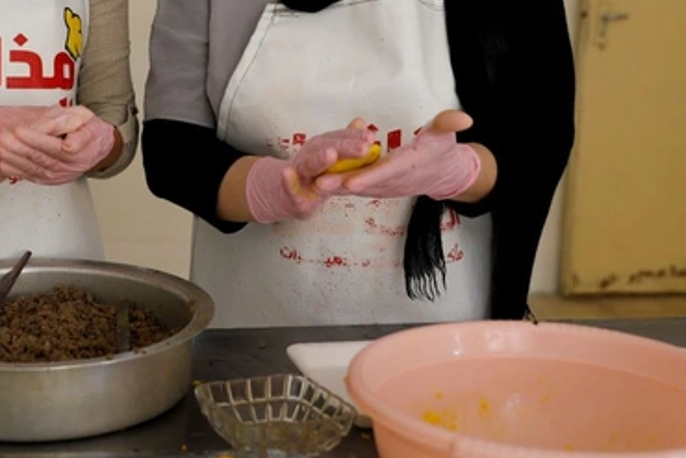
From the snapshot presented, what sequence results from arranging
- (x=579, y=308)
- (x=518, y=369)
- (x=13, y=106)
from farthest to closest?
1. (x=579, y=308)
2. (x=13, y=106)
3. (x=518, y=369)

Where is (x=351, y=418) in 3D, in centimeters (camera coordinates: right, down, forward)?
(1, 18, 128)

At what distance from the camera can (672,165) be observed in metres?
4.79

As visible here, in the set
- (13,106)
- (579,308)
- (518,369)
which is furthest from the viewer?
(579,308)

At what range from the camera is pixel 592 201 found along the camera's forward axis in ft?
15.5

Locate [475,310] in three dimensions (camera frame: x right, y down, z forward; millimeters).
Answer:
(192, 118, 1933)

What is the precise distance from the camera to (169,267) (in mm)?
4428

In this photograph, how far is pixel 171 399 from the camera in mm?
1335

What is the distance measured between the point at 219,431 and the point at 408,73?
0.74 m

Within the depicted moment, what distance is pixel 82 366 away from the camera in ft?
3.99

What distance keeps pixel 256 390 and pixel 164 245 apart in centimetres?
304

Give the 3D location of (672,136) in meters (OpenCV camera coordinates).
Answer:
(1.18, -0.34, 4.77)

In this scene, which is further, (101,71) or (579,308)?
(579,308)

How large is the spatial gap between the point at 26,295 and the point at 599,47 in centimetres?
342

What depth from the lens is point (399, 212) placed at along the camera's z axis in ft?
6.15

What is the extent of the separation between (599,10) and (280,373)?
338cm

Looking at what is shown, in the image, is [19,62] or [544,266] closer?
[19,62]

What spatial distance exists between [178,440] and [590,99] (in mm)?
3583

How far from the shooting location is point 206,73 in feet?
6.08

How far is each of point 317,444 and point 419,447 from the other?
0.63 ft

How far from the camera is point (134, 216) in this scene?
433cm

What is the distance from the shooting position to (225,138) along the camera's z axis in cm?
187

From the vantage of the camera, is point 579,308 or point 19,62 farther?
point 579,308
